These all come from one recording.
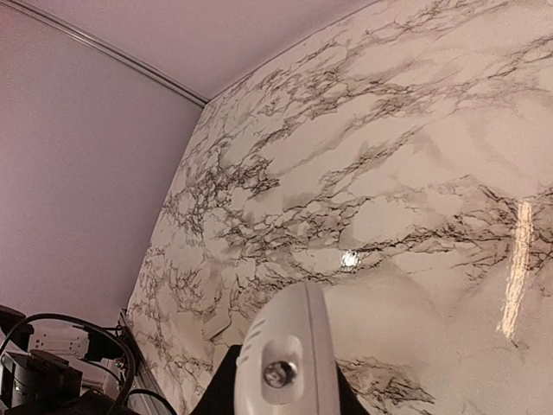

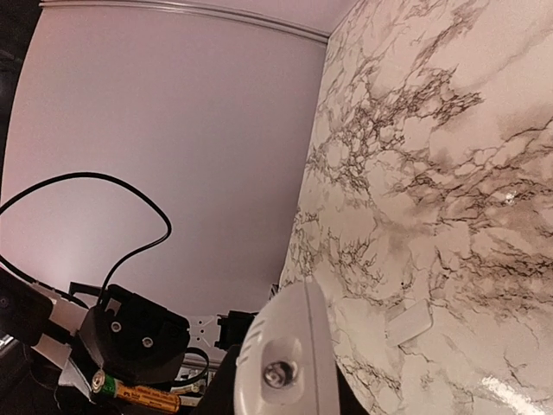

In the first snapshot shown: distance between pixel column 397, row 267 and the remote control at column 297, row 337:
0.19 m
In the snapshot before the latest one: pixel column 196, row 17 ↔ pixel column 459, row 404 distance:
0.78 m
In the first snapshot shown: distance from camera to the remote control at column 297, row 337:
0.05 m
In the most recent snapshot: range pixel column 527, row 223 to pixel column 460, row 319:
0.09 m
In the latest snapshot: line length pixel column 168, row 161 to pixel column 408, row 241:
0.64 m
